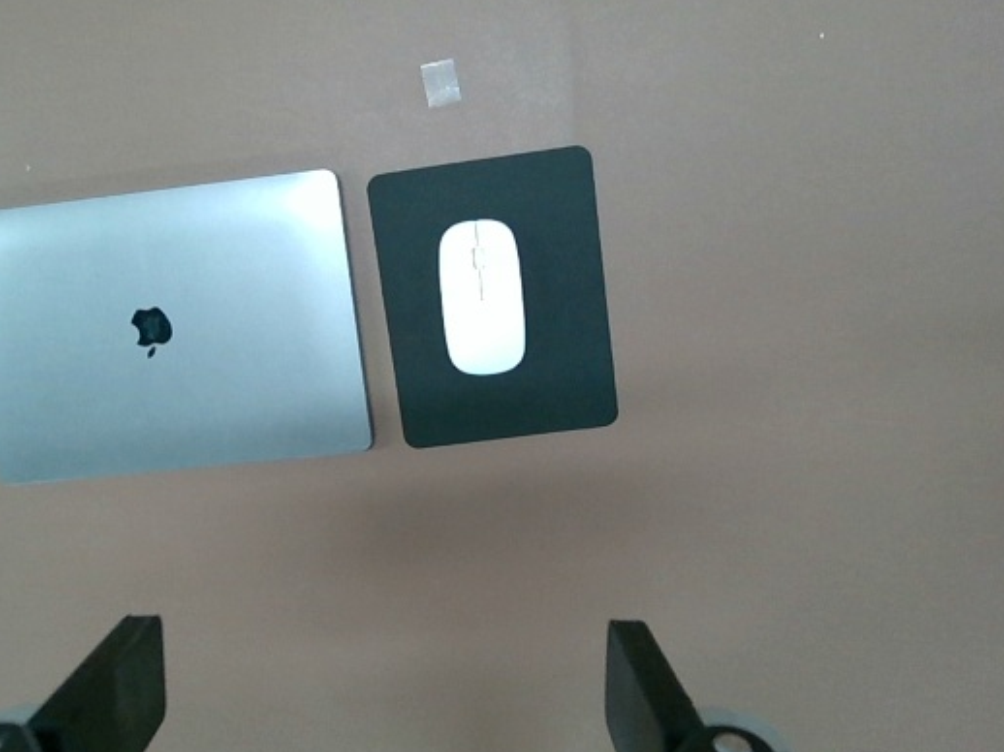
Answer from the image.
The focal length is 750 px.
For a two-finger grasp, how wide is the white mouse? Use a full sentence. The true width of the white mouse is 59 millimetres.
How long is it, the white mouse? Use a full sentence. End to end, the white mouse spans about 114 millimetres.
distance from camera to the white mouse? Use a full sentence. Measured from the camera, the white mouse is 554 millimetres away.
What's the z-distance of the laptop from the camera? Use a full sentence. The camera is separated from the laptop by 566 millimetres.
